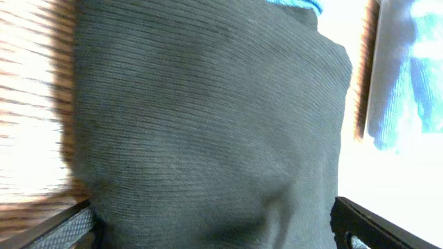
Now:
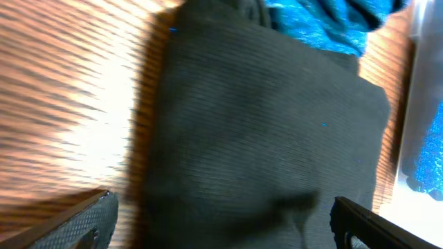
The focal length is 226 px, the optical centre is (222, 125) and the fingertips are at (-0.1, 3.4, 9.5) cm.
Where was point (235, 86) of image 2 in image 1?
[166, 43]
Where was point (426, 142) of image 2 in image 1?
[390, 103]
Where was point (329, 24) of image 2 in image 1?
out of view
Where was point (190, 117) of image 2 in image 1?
[114, 86]
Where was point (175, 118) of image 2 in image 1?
[96, 88]
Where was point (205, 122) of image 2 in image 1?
[133, 89]
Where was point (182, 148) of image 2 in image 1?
[107, 123]
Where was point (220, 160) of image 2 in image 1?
[155, 134]
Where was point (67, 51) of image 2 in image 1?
out of view
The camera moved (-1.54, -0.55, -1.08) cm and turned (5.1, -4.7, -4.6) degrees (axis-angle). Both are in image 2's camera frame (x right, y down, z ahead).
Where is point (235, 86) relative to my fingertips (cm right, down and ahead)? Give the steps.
Same point in image 1: (166, 43)
Lens distortion: small
Corrected for the turn = (166, 43) rotated by (-5.1, 4.7, 4.6) degrees = (192, 63)
Parallax in x = 192 - 235 = -43 px
Pixels from centre = 192 - 222 = -30 px
Depth = (focal length * move right - pixels from centre * move ahead) / parallax = (226 * (-1.54) - (-30) * (-1.08)) / (-43) = (-348.04 - 32.4) / (-43) = -380.44 / (-43) = 8.8 cm
Right of the camera = (x - centre x) * depth / focal length = (235 - 222) * 8.8 / 226 = 0.5 cm
Down from the camera = (y - centre y) * depth / focal length = (86 - 125) * 8.8 / 226 = -1.5 cm
From the fingertips = (right, down, depth) - fingertips = (0.5, -1.5, 8.8) - (-0.1, 3.4, 9.5) = (0.6, -4.9, -0.7) cm
If I closed now, would that point be between the fingertips? no
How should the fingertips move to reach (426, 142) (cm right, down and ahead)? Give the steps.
Same point in image 1: (390, 103)
Lens distortion: small
Corrected for the turn = (390, 103) rotated by (-5.1, 4.7, 4.6) degrees = (421, 138)
Parallax in x = 421 - 426 = -5 px, too small to triangulate
Depth by eye ≈ 23.8 cm
Right of the camera ≈ 21.8 cm
Down from the camera ≈ 1.9 cm
From the fingertips = (right, down, depth) - fingertips = (21.8, 1.9, 23.8) - (-0.1, 3.4, 9.5) = (21.9, -1.5, 14.3) cm
If I closed now, would that point be between the fingertips? no
